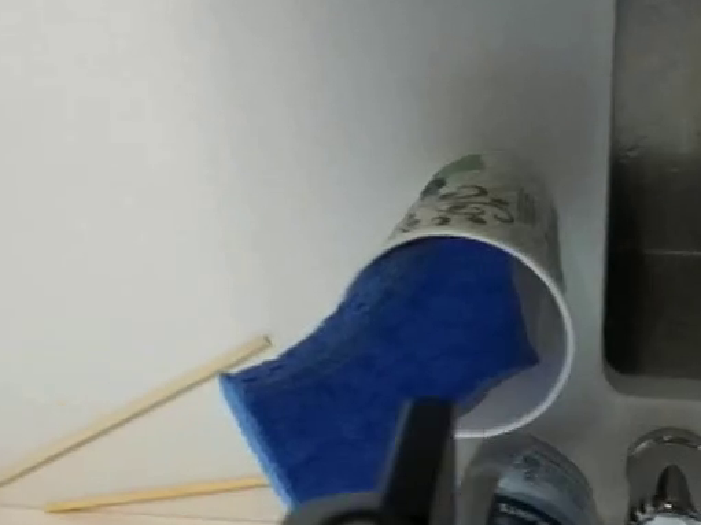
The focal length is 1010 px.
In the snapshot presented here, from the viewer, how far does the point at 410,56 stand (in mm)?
434

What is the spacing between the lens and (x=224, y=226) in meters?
0.496

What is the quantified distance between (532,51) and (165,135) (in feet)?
0.561

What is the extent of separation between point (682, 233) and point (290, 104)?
30.0 cm

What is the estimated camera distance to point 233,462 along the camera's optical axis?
0.565 meters

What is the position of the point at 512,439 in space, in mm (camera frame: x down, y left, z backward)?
(92, -83, -512)

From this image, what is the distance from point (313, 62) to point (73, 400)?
24.0 centimetres

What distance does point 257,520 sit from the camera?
579 millimetres

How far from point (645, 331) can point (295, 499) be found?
26.8 cm

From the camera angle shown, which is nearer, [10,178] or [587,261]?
[587,261]

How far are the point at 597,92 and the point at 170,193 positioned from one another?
20.3 cm

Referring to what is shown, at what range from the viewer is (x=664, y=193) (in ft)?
2.046

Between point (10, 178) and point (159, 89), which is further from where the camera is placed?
point (10, 178)

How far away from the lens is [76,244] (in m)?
0.520

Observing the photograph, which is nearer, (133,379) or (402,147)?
(402,147)

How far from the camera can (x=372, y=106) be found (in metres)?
0.448

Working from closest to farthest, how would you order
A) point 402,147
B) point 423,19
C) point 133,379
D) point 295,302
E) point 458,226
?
1. point 458,226
2. point 423,19
3. point 402,147
4. point 295,302
5. point 133,379

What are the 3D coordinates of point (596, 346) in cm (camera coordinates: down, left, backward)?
(4.0, -11.8, -47.6)

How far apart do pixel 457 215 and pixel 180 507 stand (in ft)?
1.004

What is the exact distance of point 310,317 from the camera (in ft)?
1.669

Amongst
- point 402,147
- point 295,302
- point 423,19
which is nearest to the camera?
point 423,19

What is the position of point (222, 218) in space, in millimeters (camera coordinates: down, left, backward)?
(-20, 58, -493)

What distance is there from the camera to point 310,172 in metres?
0.470
